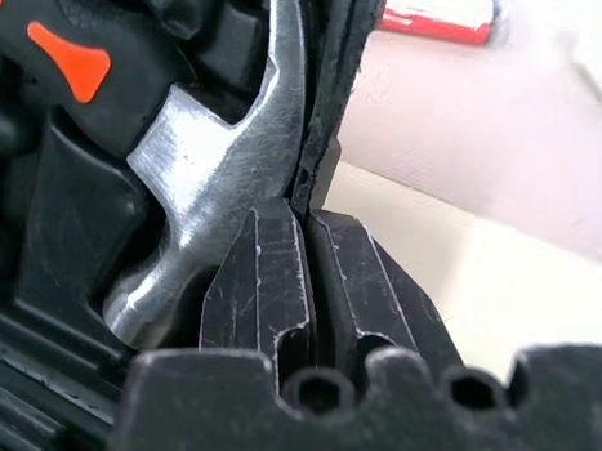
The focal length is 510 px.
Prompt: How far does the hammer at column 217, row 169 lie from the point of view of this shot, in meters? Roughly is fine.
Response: Its depth is about 0.10 m.

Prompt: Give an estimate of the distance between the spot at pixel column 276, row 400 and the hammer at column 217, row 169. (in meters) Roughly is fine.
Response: My estimate is 0.06 m.

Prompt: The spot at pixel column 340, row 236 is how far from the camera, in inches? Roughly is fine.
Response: Somewhere near 3 in.

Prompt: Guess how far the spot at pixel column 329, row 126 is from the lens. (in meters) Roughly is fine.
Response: The camera is 0.10 m from the spot at pixel column 329, row 126.

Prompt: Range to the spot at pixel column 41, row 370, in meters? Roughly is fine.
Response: 0.14 m or so.

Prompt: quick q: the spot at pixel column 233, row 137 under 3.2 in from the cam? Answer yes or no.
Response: No

